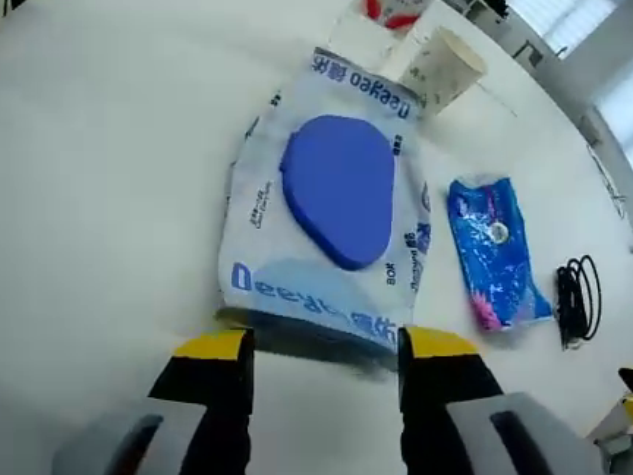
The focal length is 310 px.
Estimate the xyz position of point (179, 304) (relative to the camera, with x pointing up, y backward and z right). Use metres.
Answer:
(-0.031, -0.126, -0.060)

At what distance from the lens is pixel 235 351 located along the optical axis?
9.6 centimetres

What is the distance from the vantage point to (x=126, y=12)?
0.170 meters

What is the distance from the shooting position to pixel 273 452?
11.5cm

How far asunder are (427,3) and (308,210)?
183 mm

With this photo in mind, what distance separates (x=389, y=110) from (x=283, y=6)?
0.179m

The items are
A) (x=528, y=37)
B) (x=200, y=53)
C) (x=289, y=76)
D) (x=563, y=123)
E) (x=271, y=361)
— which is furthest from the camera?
(x=528, y=37)

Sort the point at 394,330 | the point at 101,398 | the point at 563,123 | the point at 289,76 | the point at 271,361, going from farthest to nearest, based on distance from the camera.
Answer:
the point at 563,123
the point at 289,76
the point at 394,330
the point at 271,361
the point at 101,398

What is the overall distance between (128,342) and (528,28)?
4262mm

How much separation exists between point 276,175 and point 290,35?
174 millimetres

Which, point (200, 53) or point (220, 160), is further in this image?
point (200, 53)

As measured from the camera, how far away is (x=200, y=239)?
14.1cm

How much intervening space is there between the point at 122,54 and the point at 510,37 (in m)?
3.672

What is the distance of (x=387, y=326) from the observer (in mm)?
153

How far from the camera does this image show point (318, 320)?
122 mm

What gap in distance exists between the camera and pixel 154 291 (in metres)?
0.123

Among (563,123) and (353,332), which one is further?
(563,123)

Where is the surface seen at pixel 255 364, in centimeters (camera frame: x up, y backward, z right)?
(-5.8, -13.0, -2.7)

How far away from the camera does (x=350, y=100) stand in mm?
215

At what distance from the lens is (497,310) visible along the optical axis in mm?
204

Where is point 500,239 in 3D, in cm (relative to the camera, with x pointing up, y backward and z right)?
(-0.6, -22.9, 15.5)

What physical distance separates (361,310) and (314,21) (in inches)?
11.72

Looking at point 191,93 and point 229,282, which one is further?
point 191,93
